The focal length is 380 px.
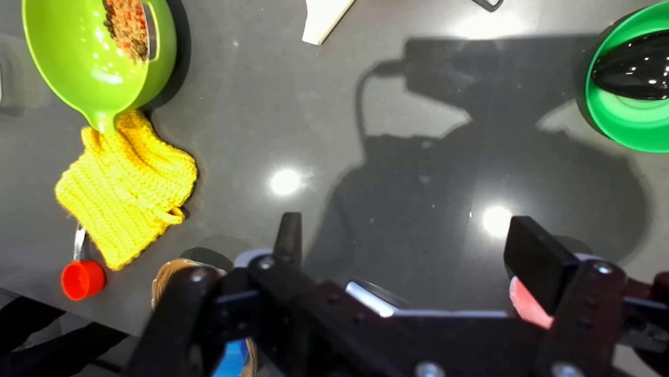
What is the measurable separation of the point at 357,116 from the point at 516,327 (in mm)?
381

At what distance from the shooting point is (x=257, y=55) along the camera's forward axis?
1.555 ft

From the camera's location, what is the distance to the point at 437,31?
40.4cm

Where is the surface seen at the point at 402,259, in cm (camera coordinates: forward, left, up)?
(48.6, -8.5, -9.0)

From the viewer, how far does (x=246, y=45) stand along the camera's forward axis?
0.475 metres

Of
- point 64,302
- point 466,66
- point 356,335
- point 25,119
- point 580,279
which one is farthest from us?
point 64,302

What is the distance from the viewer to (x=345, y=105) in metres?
0.456

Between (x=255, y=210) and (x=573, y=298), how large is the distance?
47.6 cm

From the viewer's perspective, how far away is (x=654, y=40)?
332 mm

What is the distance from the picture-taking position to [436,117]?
42.6cm

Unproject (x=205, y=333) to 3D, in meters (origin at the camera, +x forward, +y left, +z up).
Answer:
(0.093, 0.031, -0.035)

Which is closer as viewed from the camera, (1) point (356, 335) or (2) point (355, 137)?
(1) point (356, 335)

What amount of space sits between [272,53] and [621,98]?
37.2 cm

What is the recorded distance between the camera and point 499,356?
83 mm

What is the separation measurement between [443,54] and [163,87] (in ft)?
1.118

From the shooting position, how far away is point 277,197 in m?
0.520

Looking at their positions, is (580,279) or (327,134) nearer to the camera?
(580,279)
